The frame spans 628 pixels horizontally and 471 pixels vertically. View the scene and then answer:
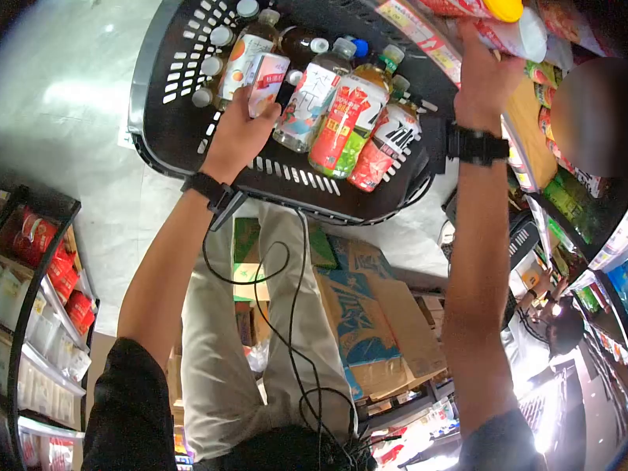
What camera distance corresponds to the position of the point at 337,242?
100.7 cm

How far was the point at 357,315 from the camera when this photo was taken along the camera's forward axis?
2.432ft

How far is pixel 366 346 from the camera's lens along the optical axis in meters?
0.660

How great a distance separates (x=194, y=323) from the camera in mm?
397

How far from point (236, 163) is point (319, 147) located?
0.166 meters

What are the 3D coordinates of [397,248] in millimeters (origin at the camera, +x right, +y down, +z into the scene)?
(444, 66, 1233)

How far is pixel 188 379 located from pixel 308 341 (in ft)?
0.831

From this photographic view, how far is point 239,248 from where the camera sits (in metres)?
0.779

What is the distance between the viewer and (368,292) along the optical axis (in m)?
0.874

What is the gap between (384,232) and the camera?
3.759 ft

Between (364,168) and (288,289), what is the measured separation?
32.2 centimetres

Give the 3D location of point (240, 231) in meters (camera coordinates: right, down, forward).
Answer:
(-0.253, -0.015, 0.808)

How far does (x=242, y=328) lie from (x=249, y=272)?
1.241 ft

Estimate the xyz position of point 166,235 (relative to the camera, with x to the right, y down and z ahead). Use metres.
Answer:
(-0.158, 0.000, 0.225)

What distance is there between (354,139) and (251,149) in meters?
0.174

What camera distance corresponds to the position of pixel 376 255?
44.80 inches

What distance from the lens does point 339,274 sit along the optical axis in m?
0.857
